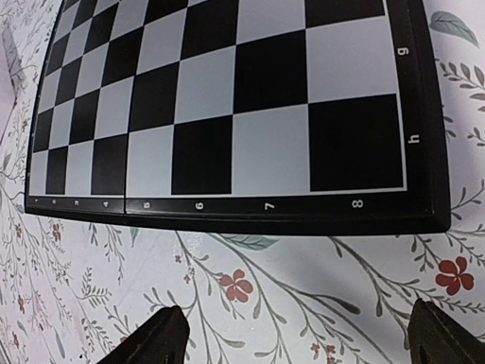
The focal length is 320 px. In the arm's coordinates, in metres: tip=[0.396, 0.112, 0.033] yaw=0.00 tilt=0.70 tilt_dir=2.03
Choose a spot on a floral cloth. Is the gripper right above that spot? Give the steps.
Floral cloth: at (285, 312)
Spot straight below the gripper: (320, 303)
Error right in the image ≈ -0.016 m
Error up in the image ≈ -0.005 m
Image right, in the arm's axes = (cos(yaw), sin(yaw)) = (cos(0.00), sin(0.00)) = (1.000, 0.000)
Image up, in the arm's axes = (-sin(yaw), cos(yaw)) = (0.000, 1.000)
Move = error right · image right + error up · image up = -0.016 · (1.000, 0.000) + (-0.005) · (0.000, 1.000) = (-0.016, -0.005) m
New position = tip + move = (0.396, 0.112) + (-0.016, -0.005) = (0.380, 0.107) m
Distance to move = √((-0.016)² + (-0.005)²) = 0.017 m
Lined up (within 0.02 m)? 0.017 < 0.02, so yes
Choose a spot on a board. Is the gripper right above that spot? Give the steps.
Board: at (232, 86)
Spot straight below the gripper: (320, 303)
Error right in the image ≈ -0.030 m
Error up in the image ≈ 0.088 m
Image right, in the arm's axes = (cos(yaw), sin(yaw)) = (cos(0.00), sin(0.00)) = (1.000, 0.000)
Image up, in the arm's axes = (-sin(yaw), cos(yaw)) = (0.000, 1.000)
Move = error right · image right + error up · image up = -0.030 · (1.000, 0.000) + 0.088 · (0.000, 1.000) = (-0.030, 0.088) m
New position = tip + move = (0.396, 0.112) + (-0.030, 0.088) = (0.366, 0.200) m
Distance to move = √((-0.030)² + 0.088²) = 0.093 m
Lined up (within 0.02 m)? 0.093 ≥ 0.02, so no
